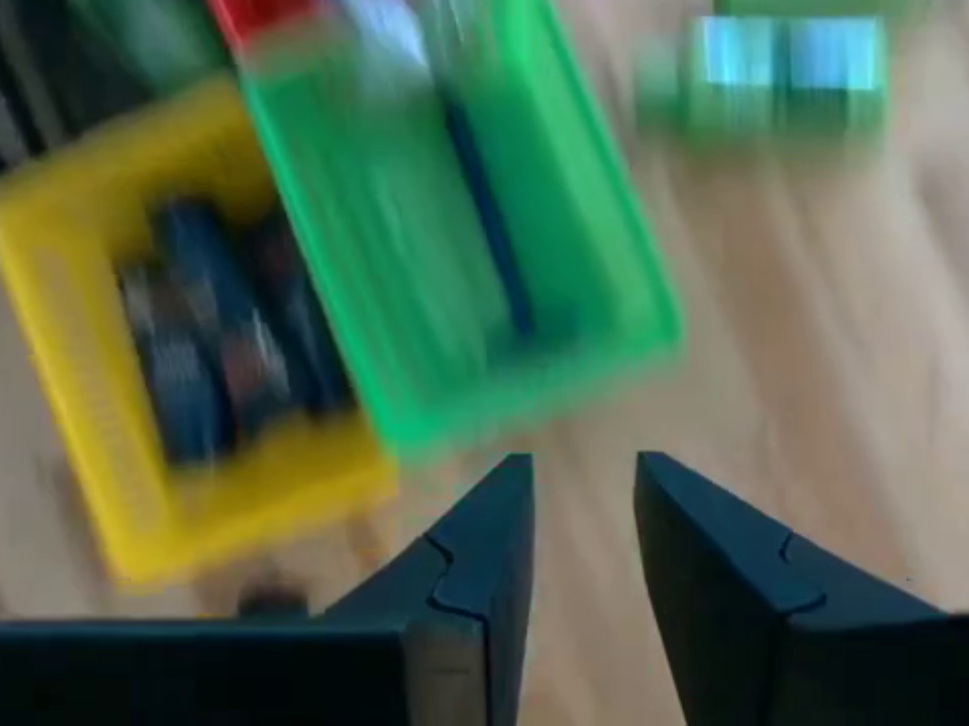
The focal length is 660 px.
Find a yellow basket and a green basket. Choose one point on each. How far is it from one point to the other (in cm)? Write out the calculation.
Yellow basket: pixel (180, 517), depth ≈ 26.0 cm
Green basket: pixel (453, 382), depth ≈ 28.0 cm
Difference in the image plane ≈ 12.0 cm
Depth difference = 28.0 − 26.0 = 2.0 cm
Total distance = √(difference in the image plane² + depth difference²) = √(12.0² + 2.0²) = 12.2 cm
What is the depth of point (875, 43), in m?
0.25
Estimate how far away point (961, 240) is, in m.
0.27
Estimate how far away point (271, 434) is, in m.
0.27
